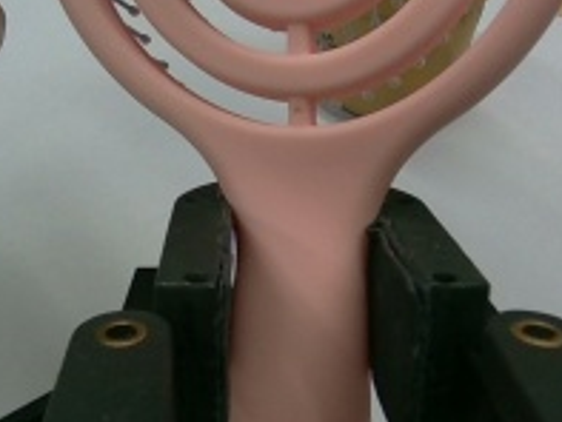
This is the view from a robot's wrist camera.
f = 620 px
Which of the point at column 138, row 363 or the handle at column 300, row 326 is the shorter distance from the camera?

the point at column 138, row 363

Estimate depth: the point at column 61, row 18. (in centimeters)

~36.6 centimeters

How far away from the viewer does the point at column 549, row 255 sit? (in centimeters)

~25.1 centimeters

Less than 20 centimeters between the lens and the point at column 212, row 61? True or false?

true

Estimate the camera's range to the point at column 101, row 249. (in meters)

~0.239 meters

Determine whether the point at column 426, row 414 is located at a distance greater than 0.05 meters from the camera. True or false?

true

